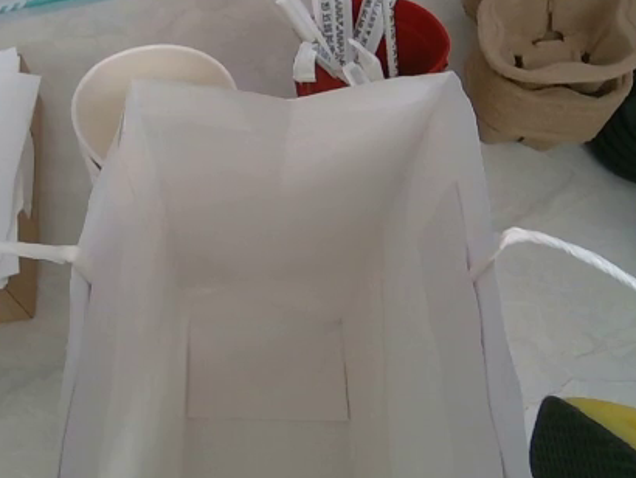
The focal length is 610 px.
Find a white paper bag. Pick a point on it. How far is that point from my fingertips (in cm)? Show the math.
Where the fingertips would meet: pixel (233, 432), depth ≈ 9.3 cm
White paper bag: pixel (269, 216), depth ≈ 28.3 cm
Forward = object depth − fingertip depth = 28.3 − 9.3 = 19.0 cm
Right of the fingertips ≈ 1.8 cm
Down from the fingertips ≈ -2.9 cm
Straight-line distance = √(forward² + right² + down²) = √(19.0² + 1.8² + (-2.9)²) = 19.3 cm
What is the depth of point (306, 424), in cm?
40.5
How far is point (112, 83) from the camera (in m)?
0.342
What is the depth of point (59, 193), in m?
0.495
